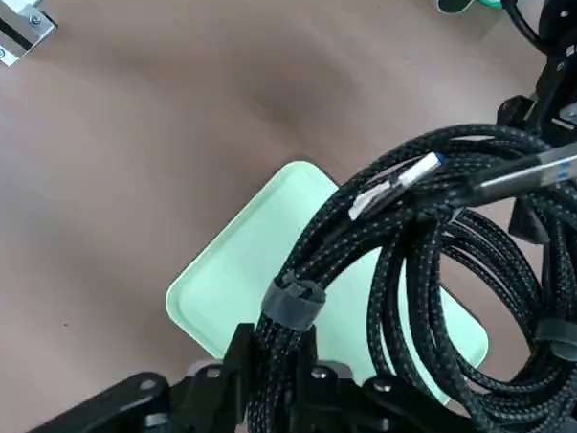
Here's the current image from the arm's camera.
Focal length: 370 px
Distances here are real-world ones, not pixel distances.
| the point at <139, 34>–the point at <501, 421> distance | 54 cm |
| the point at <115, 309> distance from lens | 47 cm |
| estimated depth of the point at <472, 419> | 12 cm |
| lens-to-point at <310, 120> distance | 49 cm |
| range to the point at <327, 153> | 49 cm |
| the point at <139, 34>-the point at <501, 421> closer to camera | the point at <501, 421> |
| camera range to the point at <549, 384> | 14 cm |
